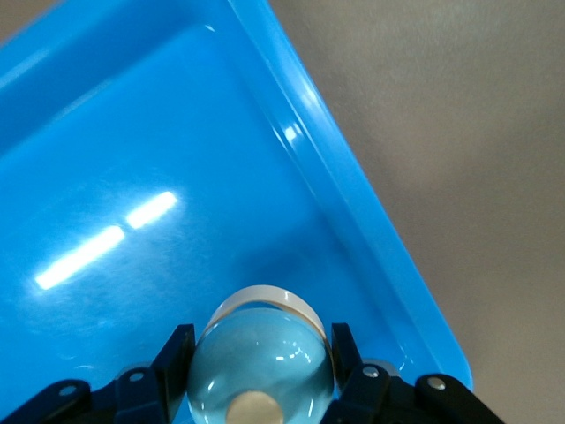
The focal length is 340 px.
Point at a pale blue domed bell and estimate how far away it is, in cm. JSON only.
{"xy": [260, 362], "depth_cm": 12.1}
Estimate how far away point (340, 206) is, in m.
0.161
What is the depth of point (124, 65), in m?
0.170
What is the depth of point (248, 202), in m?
0.183
